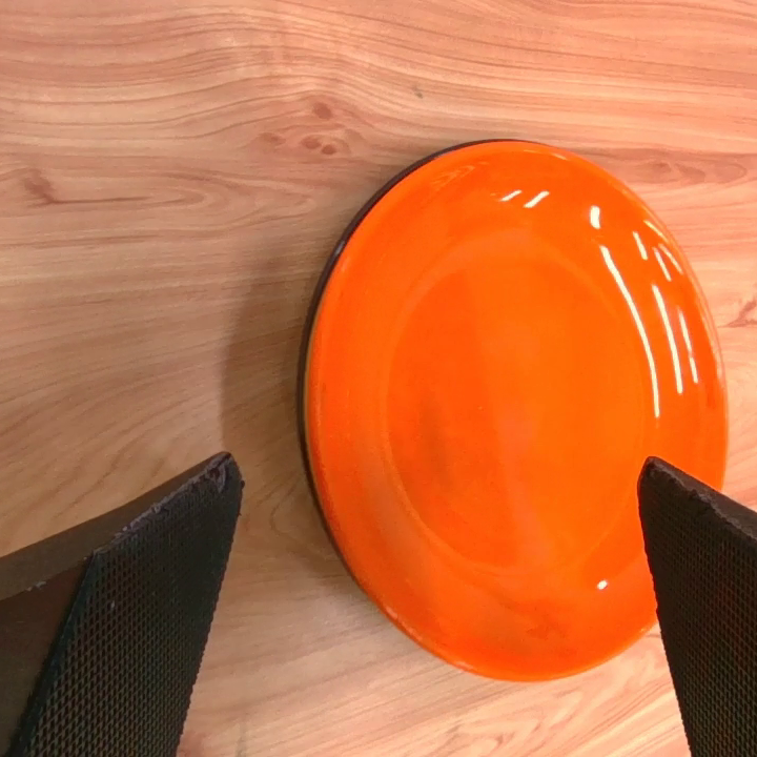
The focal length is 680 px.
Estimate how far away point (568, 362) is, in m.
0.22
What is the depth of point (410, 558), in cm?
18.0
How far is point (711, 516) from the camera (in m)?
0.11
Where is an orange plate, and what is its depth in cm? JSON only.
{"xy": [516, 410], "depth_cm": 21.0}
